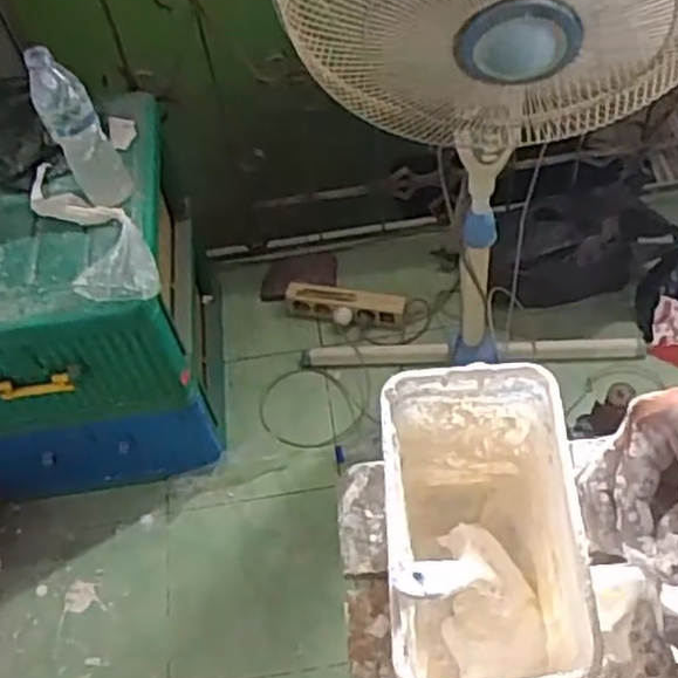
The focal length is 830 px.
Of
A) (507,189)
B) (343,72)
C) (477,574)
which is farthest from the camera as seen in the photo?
(507,189)

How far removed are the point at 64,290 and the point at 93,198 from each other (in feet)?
0.481

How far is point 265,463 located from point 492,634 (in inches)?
36.12

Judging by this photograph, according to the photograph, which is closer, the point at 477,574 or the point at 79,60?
the point at 477,574

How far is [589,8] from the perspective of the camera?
720mm

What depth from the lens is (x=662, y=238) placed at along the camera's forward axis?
4.848 ft

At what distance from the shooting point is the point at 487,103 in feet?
2.857

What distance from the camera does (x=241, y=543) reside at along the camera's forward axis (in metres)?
1.360

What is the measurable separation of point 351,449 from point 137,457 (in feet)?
1.155

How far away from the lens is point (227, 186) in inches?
59.13

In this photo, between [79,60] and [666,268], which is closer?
[79,60]

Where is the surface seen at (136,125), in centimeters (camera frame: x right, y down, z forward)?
(-29.8, -31.4, 126.6)

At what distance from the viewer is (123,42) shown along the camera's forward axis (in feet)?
4.206

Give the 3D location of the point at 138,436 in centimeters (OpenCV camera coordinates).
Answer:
(-31.0, 15.2, 129.8)

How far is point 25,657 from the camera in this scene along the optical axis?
50.51 inches

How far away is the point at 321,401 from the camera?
1540mm

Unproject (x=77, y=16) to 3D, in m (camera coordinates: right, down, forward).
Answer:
(-0.374, -0.461, 1.243)

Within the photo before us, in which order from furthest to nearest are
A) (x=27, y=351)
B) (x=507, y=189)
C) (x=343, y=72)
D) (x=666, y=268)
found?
(x=507, y=189) > (x=666, y=268) > (x=27, y=351) > (x=343, y=72)

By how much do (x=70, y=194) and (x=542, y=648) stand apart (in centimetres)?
89.6

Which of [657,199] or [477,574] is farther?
[657,199]

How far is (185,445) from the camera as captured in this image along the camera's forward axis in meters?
1.381

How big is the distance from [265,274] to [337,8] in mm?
943

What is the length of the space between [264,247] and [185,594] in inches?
27.16
